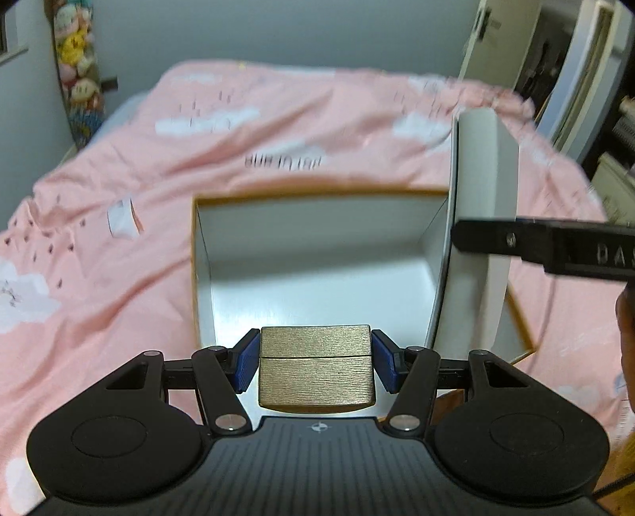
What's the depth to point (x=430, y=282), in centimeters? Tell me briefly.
Point (x=430, y=282) is at a depth of 34.9cm.

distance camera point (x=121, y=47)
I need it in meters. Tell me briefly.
Point (x=121, y=47) appears at a camera distance of 1.111m.

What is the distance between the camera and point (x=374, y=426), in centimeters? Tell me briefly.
Point (x=374, y=426) appears at a camera distance of 5.8cm.

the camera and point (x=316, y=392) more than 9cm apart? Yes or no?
yes

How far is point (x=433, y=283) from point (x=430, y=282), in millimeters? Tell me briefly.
Point (x=433, y=283) and point (x=430, y=282) are 7mm apart.

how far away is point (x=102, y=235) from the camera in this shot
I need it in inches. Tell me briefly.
Point (x=102, y=235) has a depth from the camera of 11.9in.

